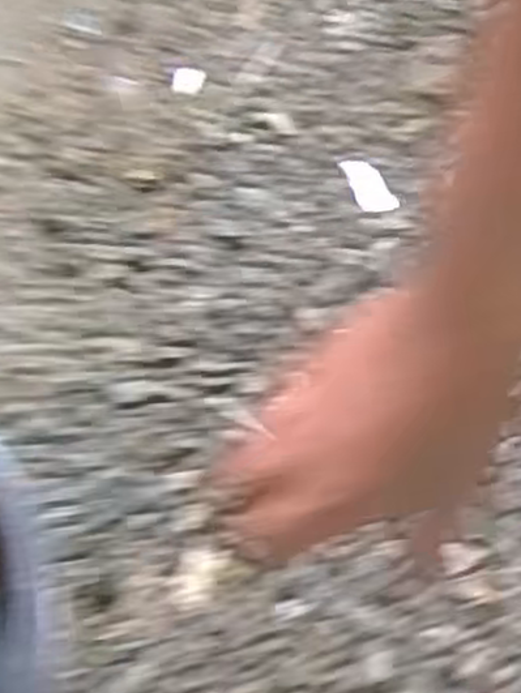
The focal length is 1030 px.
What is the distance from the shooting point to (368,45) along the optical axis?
0.884m

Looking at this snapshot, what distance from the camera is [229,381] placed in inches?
30.84

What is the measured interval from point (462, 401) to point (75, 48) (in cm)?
65.5

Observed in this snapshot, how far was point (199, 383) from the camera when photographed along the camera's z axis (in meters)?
0.784

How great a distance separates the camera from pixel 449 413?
13.86 inches

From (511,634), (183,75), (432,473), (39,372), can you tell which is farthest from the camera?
(183,75)

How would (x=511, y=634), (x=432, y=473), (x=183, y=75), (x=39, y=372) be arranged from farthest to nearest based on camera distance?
(x=183, y=75), (x=39, y=372), (x=511, y=634), (x=432, y=473)

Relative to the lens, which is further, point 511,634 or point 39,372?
point 39,372

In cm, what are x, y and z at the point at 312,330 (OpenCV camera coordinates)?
(4.1, -1.2, 79.9)

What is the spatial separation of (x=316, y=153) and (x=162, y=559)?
1.154 ft

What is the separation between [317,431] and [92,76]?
588 millimetres

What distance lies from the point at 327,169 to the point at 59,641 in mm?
418

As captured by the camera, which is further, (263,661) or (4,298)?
(4,298)

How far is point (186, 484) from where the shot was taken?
75.5 cm

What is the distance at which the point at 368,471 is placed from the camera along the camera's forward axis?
1.227ft

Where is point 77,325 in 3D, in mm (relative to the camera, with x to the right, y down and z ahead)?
(-140, -17, 808)

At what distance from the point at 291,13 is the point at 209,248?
0.238 meters

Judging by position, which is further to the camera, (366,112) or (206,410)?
(366,112)

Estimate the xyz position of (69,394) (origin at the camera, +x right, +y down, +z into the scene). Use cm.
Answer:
(-14.1, 3.5, 78.5)

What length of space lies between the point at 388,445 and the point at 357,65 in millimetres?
583

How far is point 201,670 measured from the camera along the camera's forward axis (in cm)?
71.5

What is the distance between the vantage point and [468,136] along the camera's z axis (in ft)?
0.977

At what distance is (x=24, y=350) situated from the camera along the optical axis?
2.631ft
